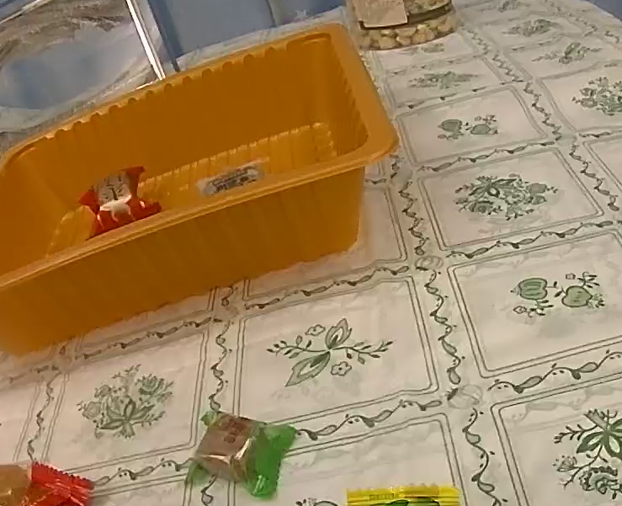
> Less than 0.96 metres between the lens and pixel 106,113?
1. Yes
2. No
1
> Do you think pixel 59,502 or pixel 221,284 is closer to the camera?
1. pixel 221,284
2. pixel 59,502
2
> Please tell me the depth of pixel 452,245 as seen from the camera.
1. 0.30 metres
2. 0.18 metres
1
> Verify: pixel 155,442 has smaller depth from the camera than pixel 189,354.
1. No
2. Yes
2
